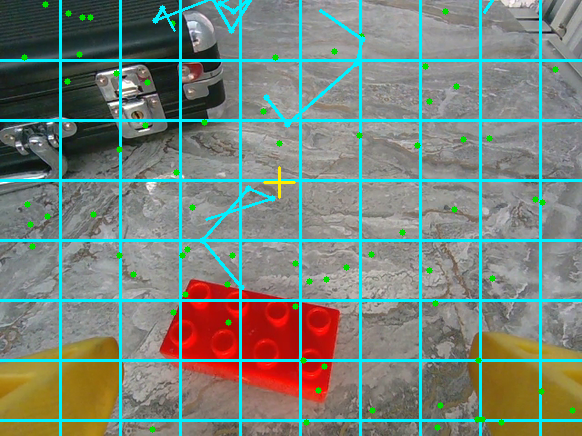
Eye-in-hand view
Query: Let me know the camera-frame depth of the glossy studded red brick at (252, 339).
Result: 132 millimeters.
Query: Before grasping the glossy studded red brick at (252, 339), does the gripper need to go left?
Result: Yes.
